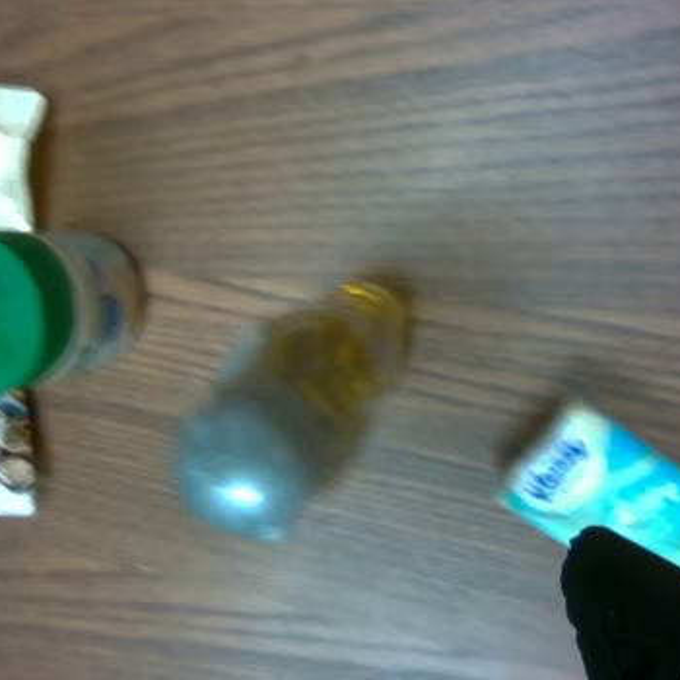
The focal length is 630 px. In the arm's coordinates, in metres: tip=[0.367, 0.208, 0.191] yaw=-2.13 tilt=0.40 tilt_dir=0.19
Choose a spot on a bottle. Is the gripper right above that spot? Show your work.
Bottle: at (269, 438)
Going straight down, the gripper lands at: (330, 450)
Error right in the picture ≈ -0.010 m
Error up in the picture ≈ 0.007 m
Picture right, in the arm's axes = (cos(yaw), sin(yaw)) = (cos(-2.13), sin(-2.13)) = (-0.531, -0.848)
Picture up, in the arm's axes = (-sin(yaw), cos(yaw)) = (0.848, -0.531)
Move = error right * picture right + error up * picture up = -0.010 * (-0.531, -0.848) + 0.007 * (0.848, -0.531) = (0.011, 0.005) m
Target = tip + move = (0.367, 0.208) + (0.011, 0.005) = (0.378, 0.213) m
Distance to move = sqrt(0.011^2 + 0.005^2) = 0.012 m
Lined up (within 0.02 m)? 0.012 < 0.02, so yes
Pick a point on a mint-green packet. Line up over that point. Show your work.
Mint-green packet: at (589, 478)
Going straight down, the gripper lands at: (330, 450)
Error right in the picture ≈ 0.080 m
Error up in the picture ≈ -0.042 m
Picture right, in the arm's axes = (cos(yaw), sin(yaw)) = (cos(-2.13), sin(-2.13)) = (-0.531, -0.848)
Picture up, in the arm's axes = (-sin(yaw), cos(yaw)) = (0.848, -0.531)
Move = error right * picture right + error up * picture up = 0.080 * (-0.531, -0.848) + (-0.042) * (0.848, -0.531) = (-0.078, -0.046) m
Target = tip + move = (0.367, 0.208) + (-0.078, -0.046) = (0.289, 0.162) m
Distance to move = sqrt((-0.078)^2 + (-0.046)^2) = 0.091 m
Lined up before moving (within 0.02 m)? 0.091 >= 0.02, so no
